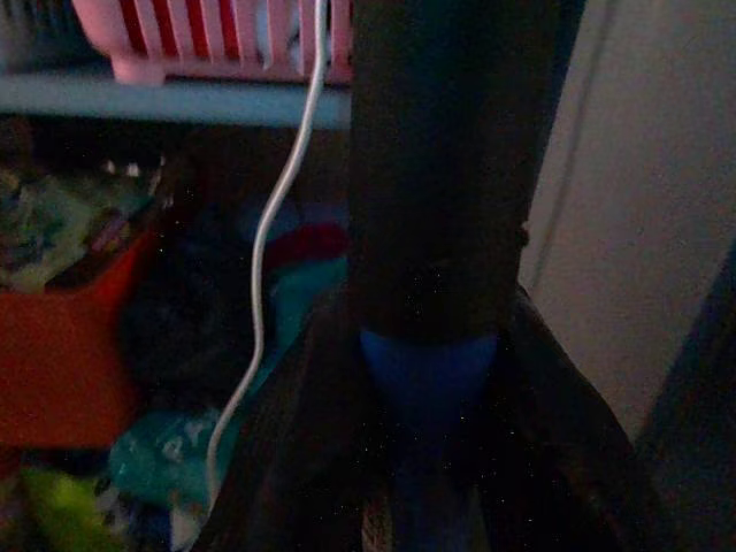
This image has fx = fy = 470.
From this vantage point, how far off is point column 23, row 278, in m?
0.41 m

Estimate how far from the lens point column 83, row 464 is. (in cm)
53 cm

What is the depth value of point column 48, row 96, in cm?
31 cm

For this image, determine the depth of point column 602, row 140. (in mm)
257 mm

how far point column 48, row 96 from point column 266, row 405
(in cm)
35 cm

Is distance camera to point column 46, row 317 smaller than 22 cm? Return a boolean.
False

